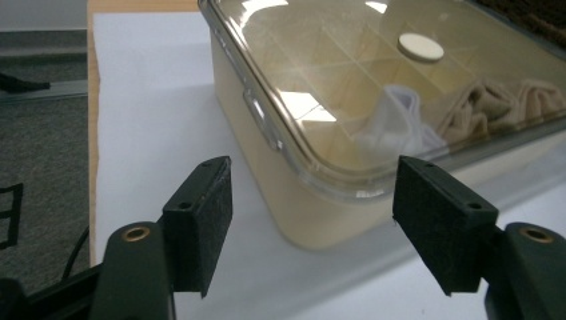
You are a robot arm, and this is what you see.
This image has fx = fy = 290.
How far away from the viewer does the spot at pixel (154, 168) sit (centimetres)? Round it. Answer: 21 centimetres
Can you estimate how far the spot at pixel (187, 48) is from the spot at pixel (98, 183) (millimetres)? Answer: 182 millimetres
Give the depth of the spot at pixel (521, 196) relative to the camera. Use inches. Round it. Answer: 10 inches
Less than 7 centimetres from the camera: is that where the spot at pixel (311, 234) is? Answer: no
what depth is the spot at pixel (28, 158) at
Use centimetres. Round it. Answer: 90 centimetres
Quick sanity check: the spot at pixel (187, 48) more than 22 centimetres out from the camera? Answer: yes
